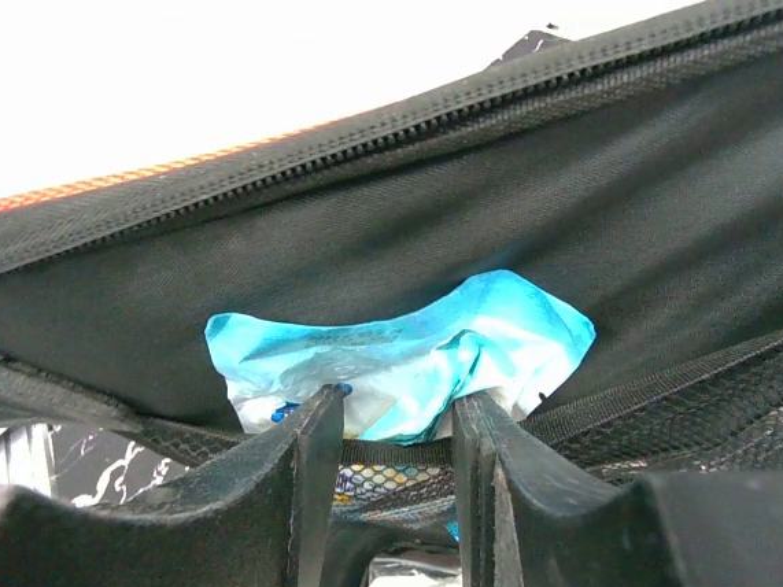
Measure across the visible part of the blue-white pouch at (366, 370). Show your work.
Real size ≈ 8.9 cm
Edge pixels: (228, 392), (594, 334)
Size in the image = √((594 - 228)² + (392 - 334)²) = 371 px
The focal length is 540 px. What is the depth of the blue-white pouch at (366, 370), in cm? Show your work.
Distance = focal length · real size / size in the image = 540 · 8.9 / 371 = 13.0 cm
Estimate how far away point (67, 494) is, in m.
0.51
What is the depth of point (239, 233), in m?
0.10
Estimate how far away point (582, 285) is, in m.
0.13
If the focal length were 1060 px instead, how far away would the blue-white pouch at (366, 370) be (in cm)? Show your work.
Distance = focal length · real size / size in the image = 1060 · 8.9 / 371 = 25.4 cm
